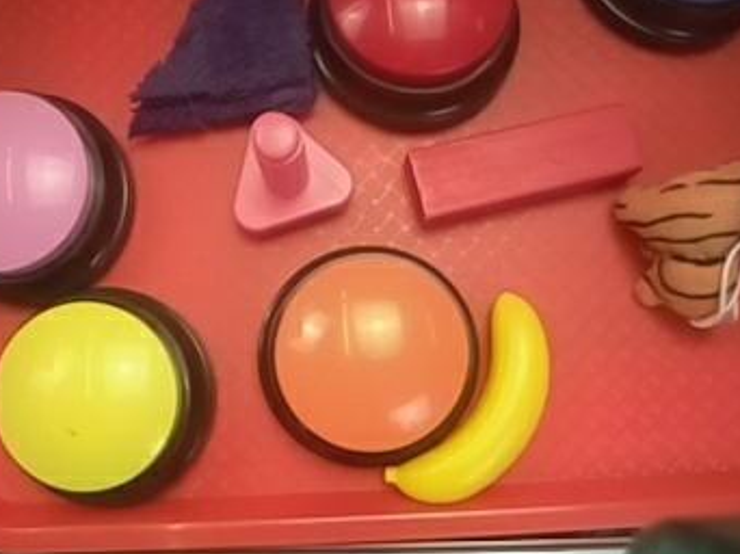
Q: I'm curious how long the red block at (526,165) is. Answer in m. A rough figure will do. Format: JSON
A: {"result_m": 0.09}
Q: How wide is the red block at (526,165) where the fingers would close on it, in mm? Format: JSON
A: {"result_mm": 31}
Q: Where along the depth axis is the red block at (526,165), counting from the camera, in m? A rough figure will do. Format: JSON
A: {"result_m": 0.28}
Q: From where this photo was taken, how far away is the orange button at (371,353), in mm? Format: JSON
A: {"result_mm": 261}
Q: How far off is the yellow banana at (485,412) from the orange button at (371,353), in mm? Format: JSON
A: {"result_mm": 51}
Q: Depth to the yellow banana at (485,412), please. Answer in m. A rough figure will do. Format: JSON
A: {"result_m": 0.27}
